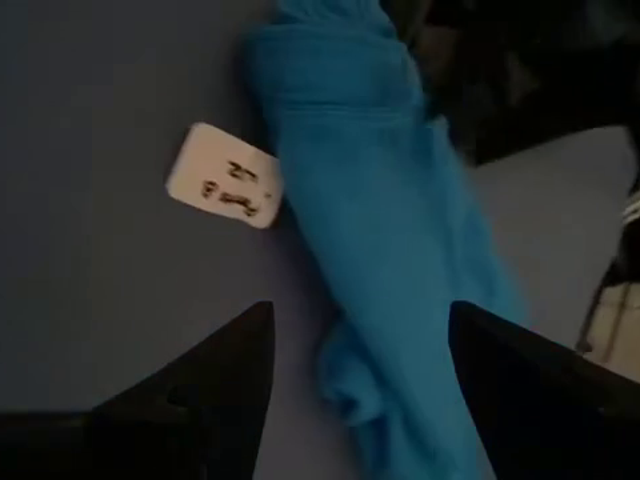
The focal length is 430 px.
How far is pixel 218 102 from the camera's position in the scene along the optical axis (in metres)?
0.20

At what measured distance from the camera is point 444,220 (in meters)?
0.24

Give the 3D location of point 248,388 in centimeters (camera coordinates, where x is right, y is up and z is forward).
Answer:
(-1.3, -2.8, 8.1)

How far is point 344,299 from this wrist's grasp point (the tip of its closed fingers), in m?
0.09

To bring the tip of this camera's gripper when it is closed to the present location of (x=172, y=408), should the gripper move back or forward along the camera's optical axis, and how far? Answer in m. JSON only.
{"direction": "back", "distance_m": 0.054}

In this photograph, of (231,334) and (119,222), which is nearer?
(231,334)

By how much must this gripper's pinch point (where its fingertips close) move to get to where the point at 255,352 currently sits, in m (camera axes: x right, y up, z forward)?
(-0.025, -0.002, -0.025)

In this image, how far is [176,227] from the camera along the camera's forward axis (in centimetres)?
18.7

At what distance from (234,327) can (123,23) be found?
15.7cm

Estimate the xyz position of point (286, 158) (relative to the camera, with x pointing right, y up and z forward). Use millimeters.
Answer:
(-15, 37, 194)

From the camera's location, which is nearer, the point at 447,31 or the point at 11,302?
the point at 11,302

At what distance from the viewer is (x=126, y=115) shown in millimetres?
179

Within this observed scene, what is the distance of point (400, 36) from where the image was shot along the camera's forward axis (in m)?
0.27

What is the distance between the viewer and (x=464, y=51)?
264 millimetres

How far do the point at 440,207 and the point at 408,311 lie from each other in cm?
6.5

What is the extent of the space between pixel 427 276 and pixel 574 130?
0.326ft

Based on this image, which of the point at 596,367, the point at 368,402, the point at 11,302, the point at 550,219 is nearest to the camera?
the point at 596,367

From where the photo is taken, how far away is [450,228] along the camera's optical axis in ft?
0.82

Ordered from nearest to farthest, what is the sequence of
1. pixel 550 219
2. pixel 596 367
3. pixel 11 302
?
1. pixel 596 367
2. pixel 11 302
3. pixel 550 219

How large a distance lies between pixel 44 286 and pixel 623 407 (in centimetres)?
17.3

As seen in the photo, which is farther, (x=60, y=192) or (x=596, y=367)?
(x=60, y=192)

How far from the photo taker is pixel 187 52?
19.6 cm

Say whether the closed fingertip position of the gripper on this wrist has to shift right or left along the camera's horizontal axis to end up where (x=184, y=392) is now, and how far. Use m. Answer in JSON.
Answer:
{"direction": "left", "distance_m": 0.032}

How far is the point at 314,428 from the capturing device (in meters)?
0.22

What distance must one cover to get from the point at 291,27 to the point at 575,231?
0.35 meters

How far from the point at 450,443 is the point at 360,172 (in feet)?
0.49

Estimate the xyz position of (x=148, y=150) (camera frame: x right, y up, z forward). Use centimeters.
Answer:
(-7.2, 3.8, 18.3)
